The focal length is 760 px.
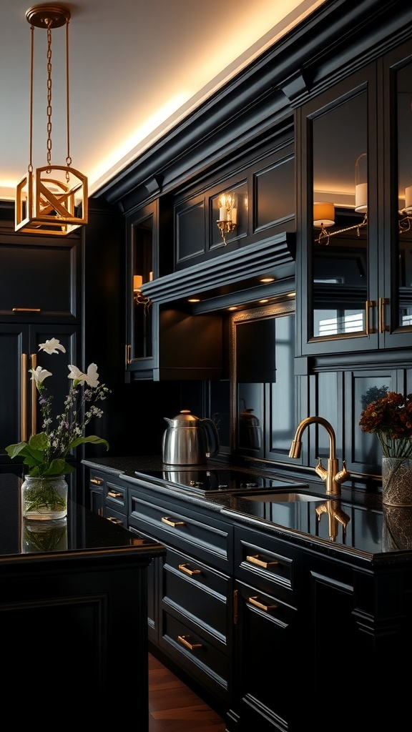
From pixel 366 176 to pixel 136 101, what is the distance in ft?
6.08

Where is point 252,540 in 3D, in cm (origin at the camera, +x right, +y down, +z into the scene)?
(17, 62, 271)

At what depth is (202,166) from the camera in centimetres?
399

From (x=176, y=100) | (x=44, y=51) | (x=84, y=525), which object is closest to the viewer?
(x=84, y=525)

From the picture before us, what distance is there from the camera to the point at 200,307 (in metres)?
4.52

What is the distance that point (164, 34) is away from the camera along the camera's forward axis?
3227 mm

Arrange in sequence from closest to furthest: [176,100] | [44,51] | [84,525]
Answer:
[84,525] < [44,51] < [176,100]

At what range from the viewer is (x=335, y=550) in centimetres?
209

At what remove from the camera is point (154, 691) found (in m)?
3.38

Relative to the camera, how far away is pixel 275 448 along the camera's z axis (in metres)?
4.00

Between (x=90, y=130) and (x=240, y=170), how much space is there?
115 centimetres

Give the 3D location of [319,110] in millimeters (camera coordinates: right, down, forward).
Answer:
(420, -947, 2830)

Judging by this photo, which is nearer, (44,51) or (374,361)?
(374,361)

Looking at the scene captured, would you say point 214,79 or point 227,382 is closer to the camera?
point 214,79

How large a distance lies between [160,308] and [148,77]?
1.35m

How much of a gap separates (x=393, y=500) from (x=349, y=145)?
1231 mm

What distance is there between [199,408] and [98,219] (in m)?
1.47

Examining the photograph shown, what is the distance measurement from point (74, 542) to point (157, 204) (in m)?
2.89

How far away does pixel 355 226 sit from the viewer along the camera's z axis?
2.58m

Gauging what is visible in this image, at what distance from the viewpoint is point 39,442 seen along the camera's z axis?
2.32 meters

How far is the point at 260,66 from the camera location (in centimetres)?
302

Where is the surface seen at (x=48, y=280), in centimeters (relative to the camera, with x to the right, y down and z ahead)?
(-107, -58, 521)

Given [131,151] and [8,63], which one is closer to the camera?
[8,63]
